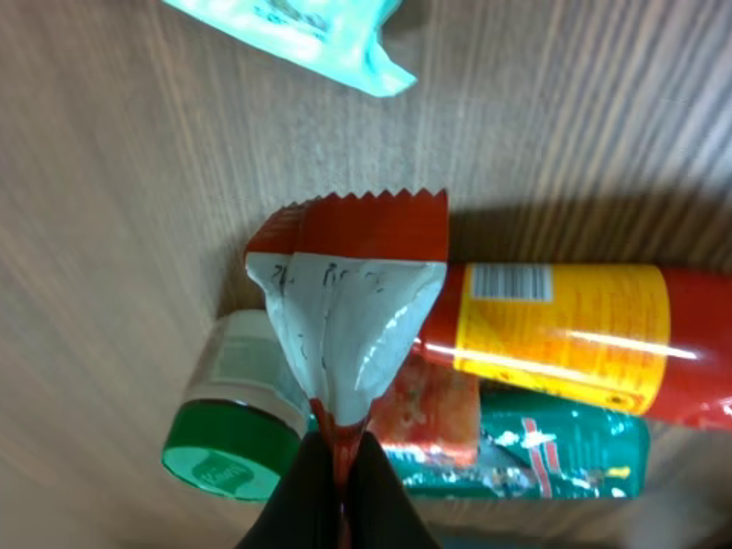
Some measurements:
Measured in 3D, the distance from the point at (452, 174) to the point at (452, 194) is 9 mm.
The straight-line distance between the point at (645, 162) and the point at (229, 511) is 563 mm.
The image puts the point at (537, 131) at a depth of 174 mm.
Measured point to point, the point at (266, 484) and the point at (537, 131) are 192 mm apart.
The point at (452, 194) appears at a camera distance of 198 mm.
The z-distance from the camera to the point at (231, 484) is 239 mm.
